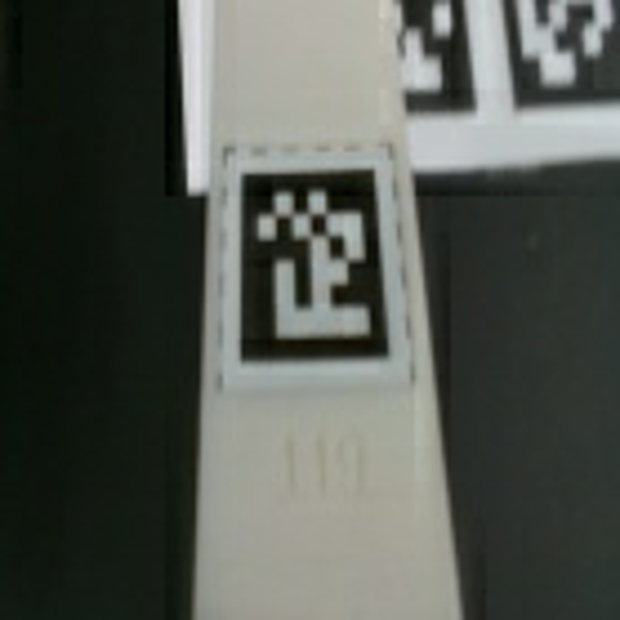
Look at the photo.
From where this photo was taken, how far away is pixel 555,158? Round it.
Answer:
Around 25 cm
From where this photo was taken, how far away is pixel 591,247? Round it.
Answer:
Around 25 cm
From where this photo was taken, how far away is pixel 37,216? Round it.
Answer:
Around 21 cm
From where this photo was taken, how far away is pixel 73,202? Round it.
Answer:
Around 21 cm
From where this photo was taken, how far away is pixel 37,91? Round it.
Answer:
Around 22 cm
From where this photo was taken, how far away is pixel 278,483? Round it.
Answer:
Around 9 cm
